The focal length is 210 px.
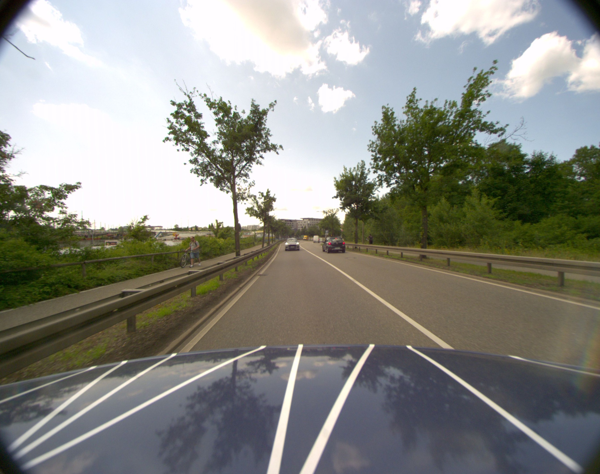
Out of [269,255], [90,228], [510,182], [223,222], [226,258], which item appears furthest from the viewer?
[223,222]

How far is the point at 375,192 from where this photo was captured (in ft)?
80.9

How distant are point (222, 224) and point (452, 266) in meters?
26.8

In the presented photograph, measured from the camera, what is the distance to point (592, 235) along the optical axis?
51.3 feet

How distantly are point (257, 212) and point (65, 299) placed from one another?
18.8m

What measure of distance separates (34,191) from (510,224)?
100 feet

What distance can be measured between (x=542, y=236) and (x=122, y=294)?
2461cm

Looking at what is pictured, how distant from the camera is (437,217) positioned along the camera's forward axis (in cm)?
2171

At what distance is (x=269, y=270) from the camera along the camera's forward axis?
1101 centimetres

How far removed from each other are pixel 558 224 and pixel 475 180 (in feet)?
43.6

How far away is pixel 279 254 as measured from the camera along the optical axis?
21.0m

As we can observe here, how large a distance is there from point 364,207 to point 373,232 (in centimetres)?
922

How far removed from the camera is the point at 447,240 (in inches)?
830

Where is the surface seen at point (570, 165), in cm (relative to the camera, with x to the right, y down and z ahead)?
(3828, -1051, 3001)

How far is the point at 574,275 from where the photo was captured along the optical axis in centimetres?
487

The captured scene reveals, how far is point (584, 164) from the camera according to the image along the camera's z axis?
2906 centimetres

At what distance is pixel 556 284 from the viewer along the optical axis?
6279mm

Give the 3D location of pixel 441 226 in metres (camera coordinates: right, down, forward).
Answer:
(14.14, -1.27, 21.24)

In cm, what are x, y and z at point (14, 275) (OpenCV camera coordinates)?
(-657, 84, 482)

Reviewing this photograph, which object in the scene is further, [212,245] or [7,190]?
[212,245]

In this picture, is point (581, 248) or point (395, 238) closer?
point (581, 248)

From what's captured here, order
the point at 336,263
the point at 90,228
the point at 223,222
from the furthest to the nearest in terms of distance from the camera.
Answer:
the point at 223,222 > the point at 336,263 > the point at 90,228

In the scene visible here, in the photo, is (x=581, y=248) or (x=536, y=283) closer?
(x=536, y=283)
